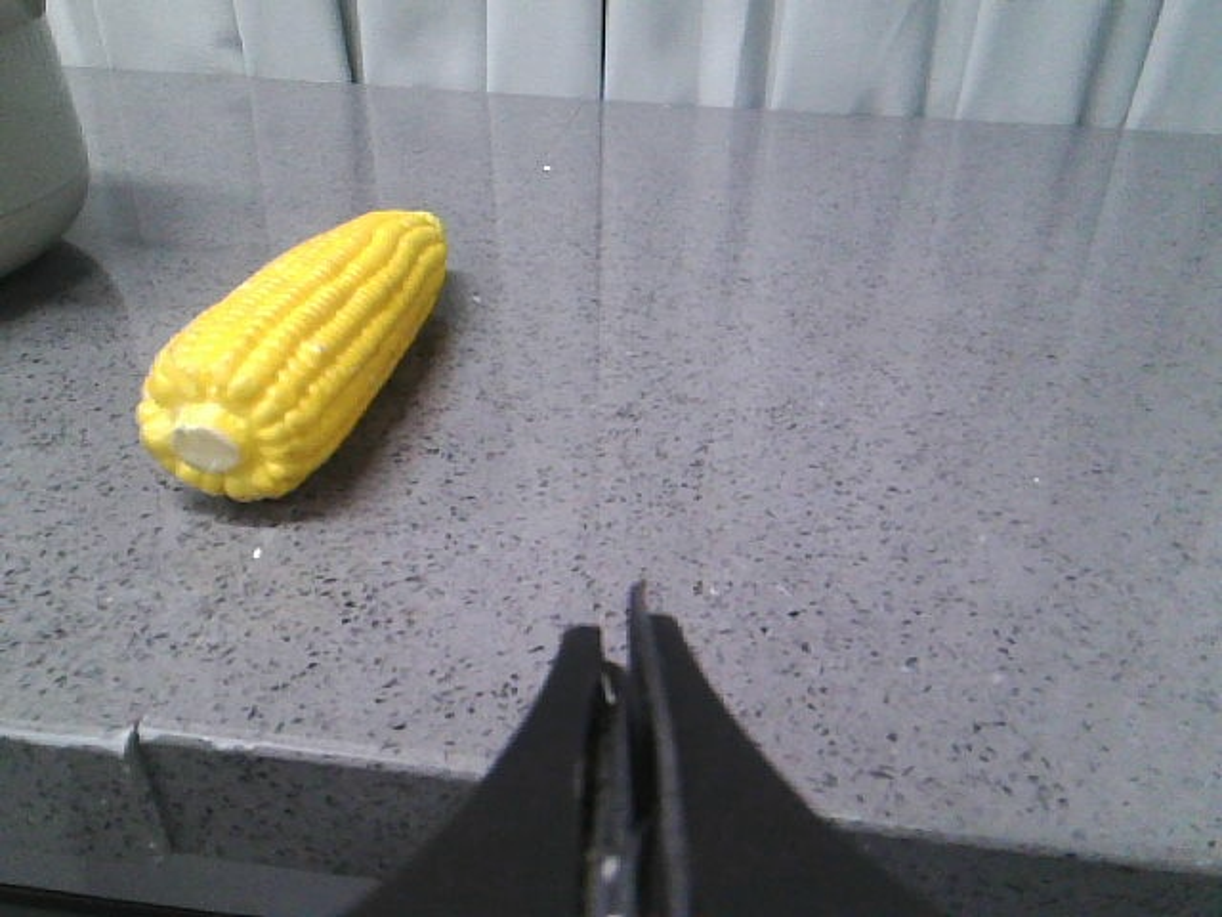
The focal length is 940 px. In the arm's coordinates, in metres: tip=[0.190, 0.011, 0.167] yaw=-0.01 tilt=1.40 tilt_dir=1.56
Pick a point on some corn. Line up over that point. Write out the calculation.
Corn: pixel (296, 352)
Going straight down, the gripper lands: below the picture
Gap right in the picture ~ -0.085 m
Gap up in the picture ~ 0.141 m
Picture right, in the arm's axes = (cos(yaw), sin(yaw)) = (cos(-0.01), sin(-0.01)) = (1.000, -0.010)
Picture up, in the arm's axes = (-sin(yaw), cos(yaw)) = (0.010, 1.000)
Move = gap right * picture right + gap up * picture up = -0.085 * (1.000, -0.010) + 0.141 * (0.010, 1.000) = (-0.084, 0.142) m
New position = tip + move = (0.190, 0.011) + (-0.084, 0.142) = (0.106, 0.153) m
Distance to move = sqrt((-0.084)**2 + 0.142**2) = 0.165 m
Lined up already (within 0.02 m)? 0.165 >= 0.02, so no
